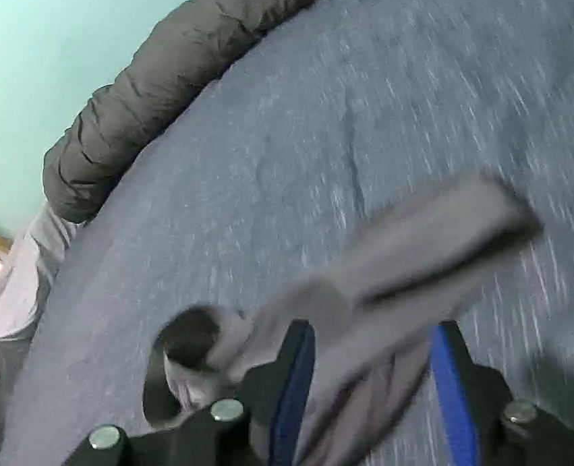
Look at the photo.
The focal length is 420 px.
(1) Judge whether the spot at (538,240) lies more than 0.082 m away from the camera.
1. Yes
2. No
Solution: 1
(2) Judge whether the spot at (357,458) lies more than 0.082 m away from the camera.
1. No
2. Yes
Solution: 2
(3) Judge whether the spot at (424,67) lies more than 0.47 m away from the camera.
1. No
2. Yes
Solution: 1
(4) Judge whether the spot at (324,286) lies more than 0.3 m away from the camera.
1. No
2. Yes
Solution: 1
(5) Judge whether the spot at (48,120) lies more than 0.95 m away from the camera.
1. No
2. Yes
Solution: 2
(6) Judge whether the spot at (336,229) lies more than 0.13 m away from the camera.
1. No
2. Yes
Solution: 2
